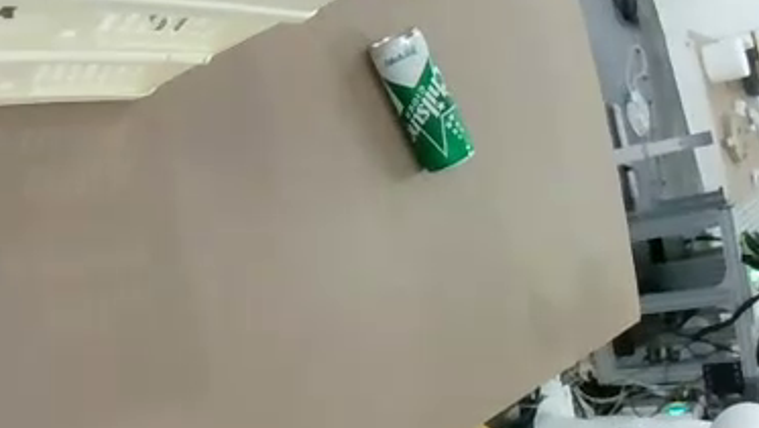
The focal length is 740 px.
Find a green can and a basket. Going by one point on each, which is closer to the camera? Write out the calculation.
Green can: pixel (424, 100), depth ~ 71.6 cm
Basket: pixel (1, 21), depth ~ 28.8 cm
Compare the depths: 28.8 < 71.6
Closer to the camera: basket
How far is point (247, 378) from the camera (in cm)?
58.7
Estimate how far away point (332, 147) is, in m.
0.70
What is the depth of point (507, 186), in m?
1.00
